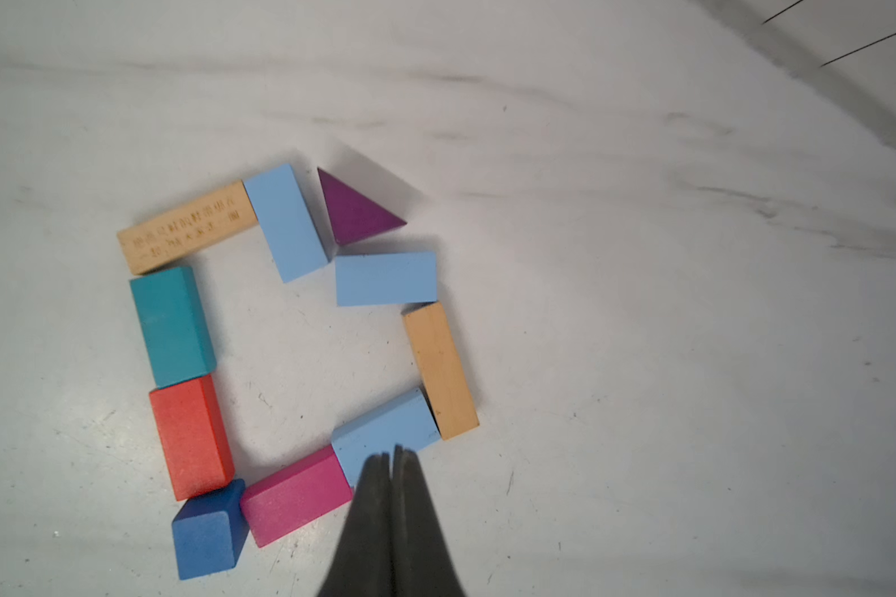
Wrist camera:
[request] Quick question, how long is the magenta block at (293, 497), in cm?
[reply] Approx. 5.7cm
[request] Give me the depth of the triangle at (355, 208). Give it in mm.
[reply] Approx. 206mm
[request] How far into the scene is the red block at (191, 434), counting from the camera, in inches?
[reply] Approx. 8.3in
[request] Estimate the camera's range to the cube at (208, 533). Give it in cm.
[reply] Approx. 19.4cm
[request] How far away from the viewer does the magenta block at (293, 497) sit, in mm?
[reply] Approx. 215mm
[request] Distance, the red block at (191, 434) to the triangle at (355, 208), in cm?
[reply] Approx. 14.8cm
